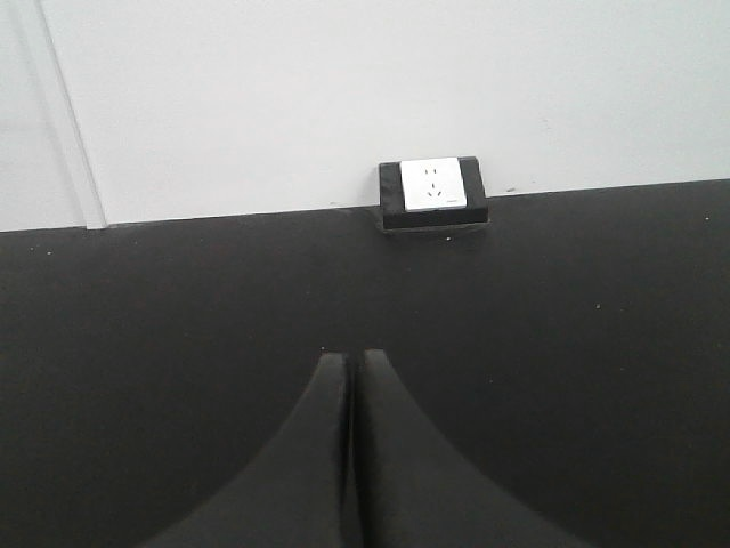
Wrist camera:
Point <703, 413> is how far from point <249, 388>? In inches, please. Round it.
15 in
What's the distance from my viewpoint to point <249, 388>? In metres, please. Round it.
0.51 m
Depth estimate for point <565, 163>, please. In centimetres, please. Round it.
84 cm
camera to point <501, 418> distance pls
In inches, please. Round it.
18 in
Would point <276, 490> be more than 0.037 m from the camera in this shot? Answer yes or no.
Yes
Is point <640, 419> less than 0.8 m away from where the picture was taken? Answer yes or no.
Yes
